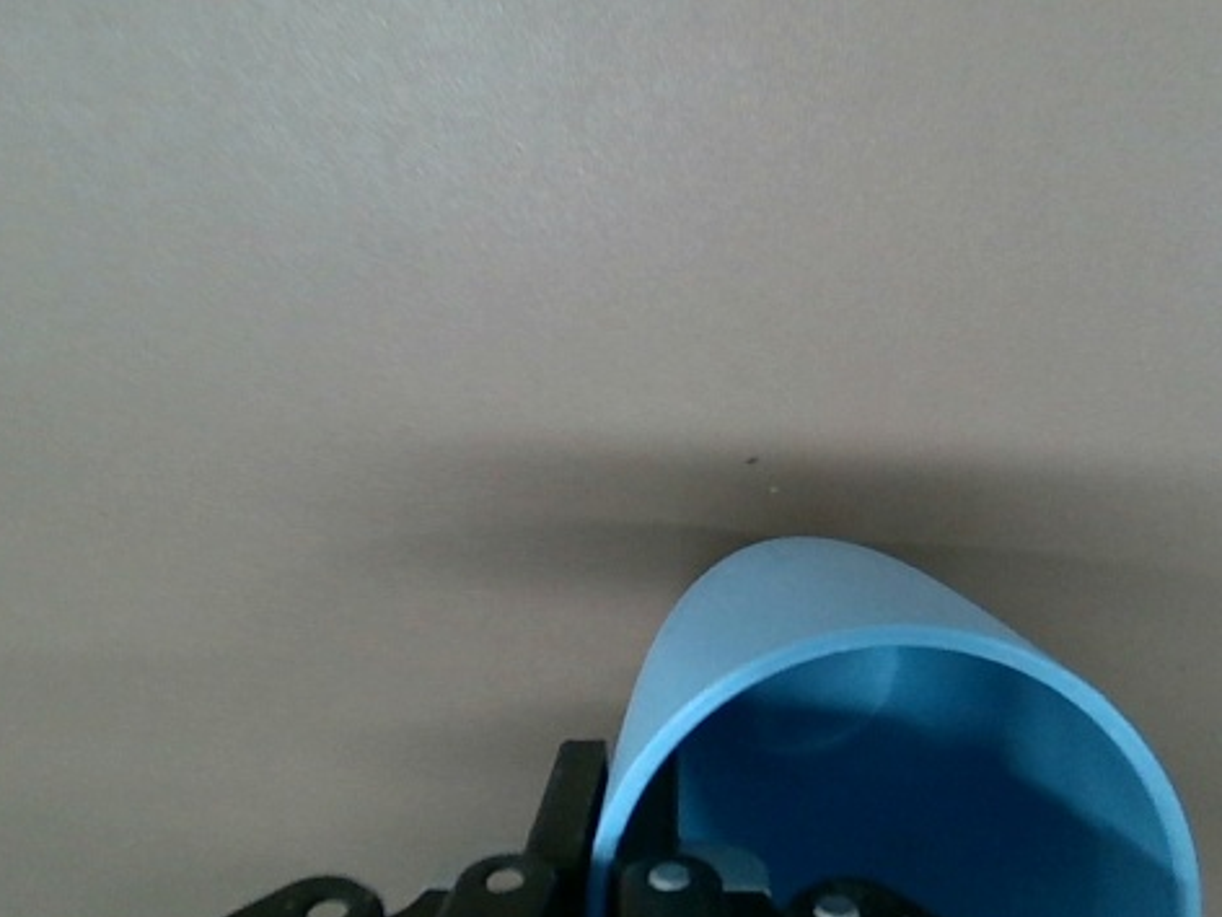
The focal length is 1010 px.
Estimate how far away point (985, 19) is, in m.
0.20
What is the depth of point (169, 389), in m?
0.21
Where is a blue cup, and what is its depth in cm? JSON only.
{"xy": [855, 724], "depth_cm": 21.5}
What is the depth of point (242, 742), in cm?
22.3
